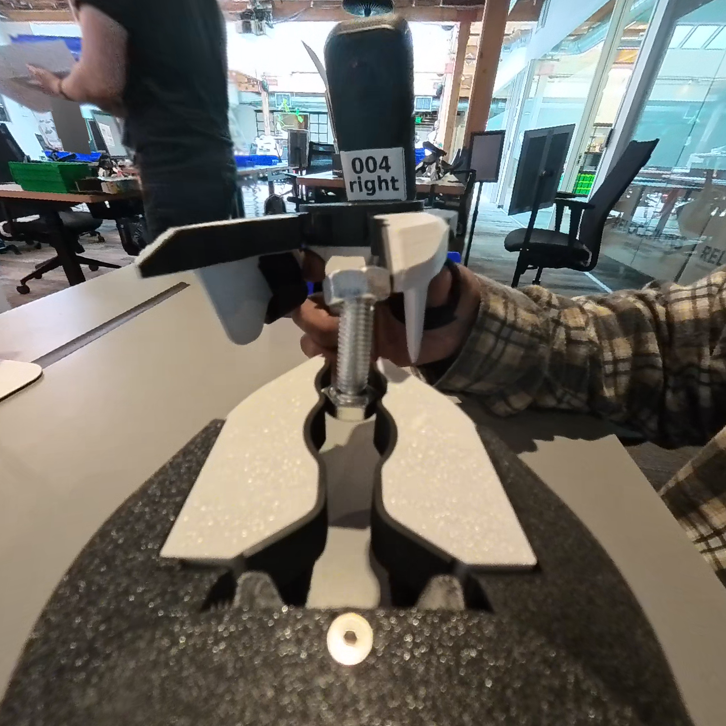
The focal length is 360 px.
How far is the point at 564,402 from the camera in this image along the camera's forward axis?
34.0 cm

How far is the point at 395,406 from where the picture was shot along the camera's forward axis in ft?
0.331

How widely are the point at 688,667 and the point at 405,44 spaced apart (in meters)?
0.331

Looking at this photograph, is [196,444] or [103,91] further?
[103,91]

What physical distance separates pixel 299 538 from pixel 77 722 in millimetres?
36

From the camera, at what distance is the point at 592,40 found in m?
4.552

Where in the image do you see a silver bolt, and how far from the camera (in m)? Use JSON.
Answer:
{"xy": [354, 332], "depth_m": 0.102}

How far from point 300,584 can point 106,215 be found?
99.17 inches

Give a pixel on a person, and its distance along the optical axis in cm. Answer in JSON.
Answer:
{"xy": [165, 98], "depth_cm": 118.9}

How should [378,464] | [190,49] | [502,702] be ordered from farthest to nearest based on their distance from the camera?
1. [190,49]
2. [378,464]
3. [502,702]

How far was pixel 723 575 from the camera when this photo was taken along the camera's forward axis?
23.8 cm

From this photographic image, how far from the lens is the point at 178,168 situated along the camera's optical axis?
126.9cm

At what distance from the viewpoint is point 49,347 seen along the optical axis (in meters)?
0.423

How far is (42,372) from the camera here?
14.77 inches

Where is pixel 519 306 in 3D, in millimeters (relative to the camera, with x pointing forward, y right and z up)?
(296, 124, 42)

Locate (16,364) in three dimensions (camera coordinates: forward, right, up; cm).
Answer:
(37.9, -37.1, -0.4)

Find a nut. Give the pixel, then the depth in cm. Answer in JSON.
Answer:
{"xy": [348, 398], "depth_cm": 10.9}

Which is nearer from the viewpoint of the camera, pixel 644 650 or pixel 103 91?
pixel 644 650

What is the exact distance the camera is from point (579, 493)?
0.873ft

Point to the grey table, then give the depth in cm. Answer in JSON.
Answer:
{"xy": [62, 449], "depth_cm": 27.8}

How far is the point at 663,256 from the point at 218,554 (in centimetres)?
379.0
